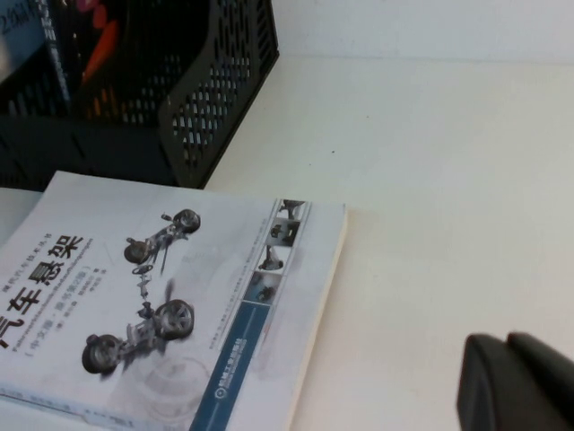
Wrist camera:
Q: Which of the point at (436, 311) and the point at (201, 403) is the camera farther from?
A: The point at (436, 311) sits farther back.
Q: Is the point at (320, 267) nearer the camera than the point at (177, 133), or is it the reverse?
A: The point at (320, 267), it seems.
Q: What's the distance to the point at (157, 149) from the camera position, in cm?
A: Roughly 42.9 centimetres.
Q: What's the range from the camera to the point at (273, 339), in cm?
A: 34.6 centimetres.
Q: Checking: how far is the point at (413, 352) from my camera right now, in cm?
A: Close to 35.5 centimetres.
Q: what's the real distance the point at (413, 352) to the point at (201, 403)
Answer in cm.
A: Around 14.0 centimetres, point to point.
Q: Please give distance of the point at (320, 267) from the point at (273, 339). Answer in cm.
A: My estimate is 6.5 centimetres.
